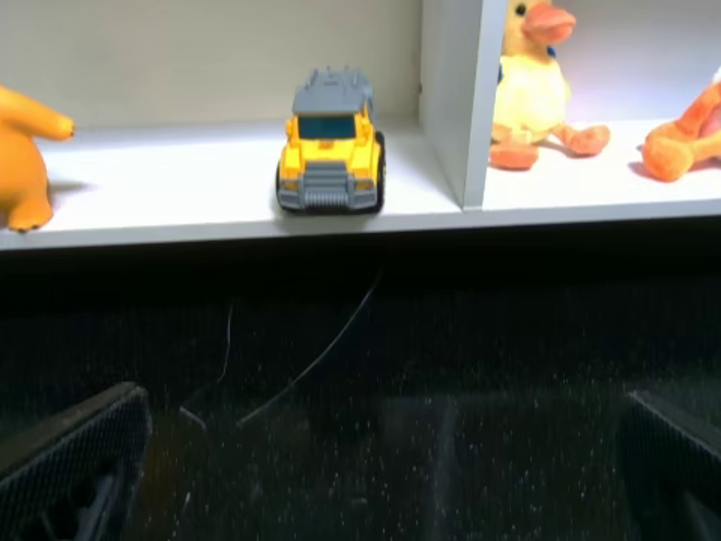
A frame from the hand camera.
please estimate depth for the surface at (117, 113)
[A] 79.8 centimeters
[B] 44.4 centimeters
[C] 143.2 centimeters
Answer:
B
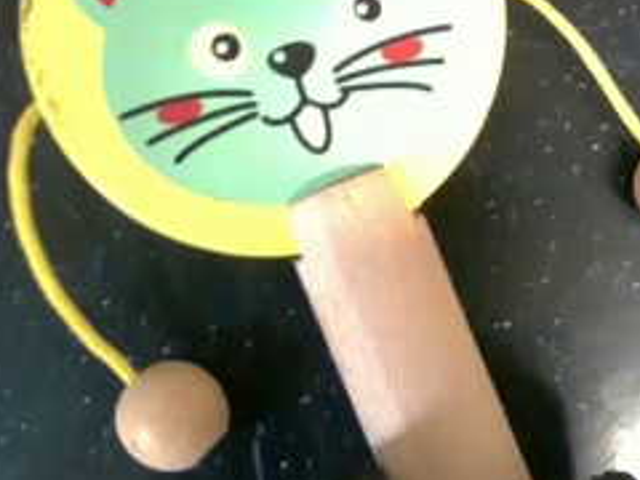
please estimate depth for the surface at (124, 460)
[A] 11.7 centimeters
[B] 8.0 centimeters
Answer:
A
